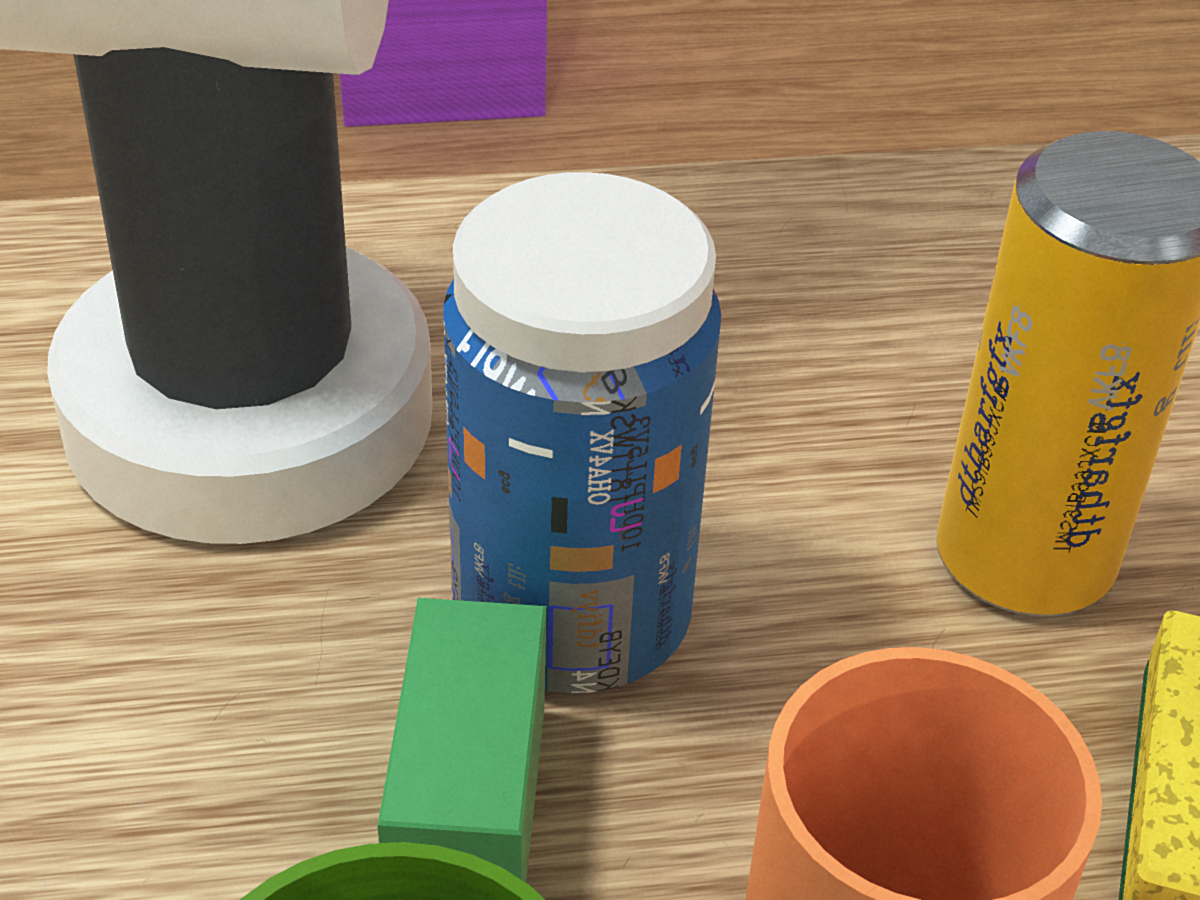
between point <64, 398> and the box located at <469, 731> which is further from camera -> Point <64, 398> is farther.
distance from camera to the jar located at <581, 416>? -> It's 17.0 in away.
Need to know if point <429, 677> is further from the camera than point <320, 487>. -> No
Depth reading at point <39, 305>? -> 24.5 in or so.
I'd like the distance from the camera to the can located at <1074, 371>. -> About 18.5 in.
